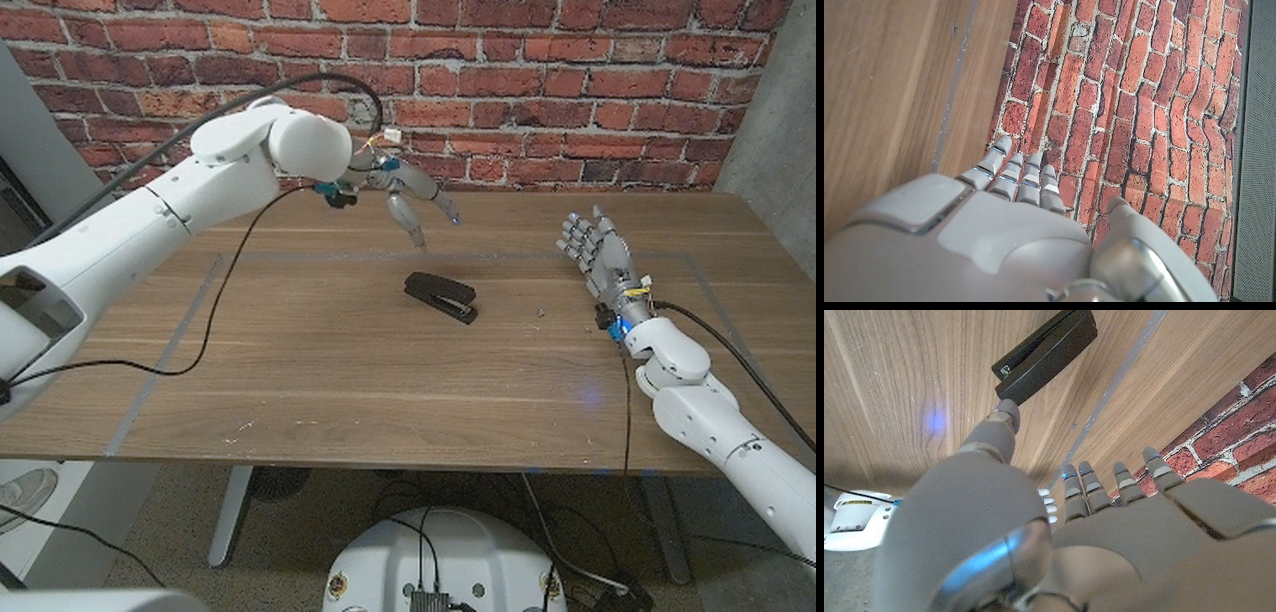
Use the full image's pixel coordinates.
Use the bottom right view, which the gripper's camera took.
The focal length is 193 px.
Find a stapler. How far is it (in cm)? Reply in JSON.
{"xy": [1044, 351], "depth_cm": 23.0}
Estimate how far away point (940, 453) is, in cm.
39.7
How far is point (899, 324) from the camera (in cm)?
22.3
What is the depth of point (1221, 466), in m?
0.436
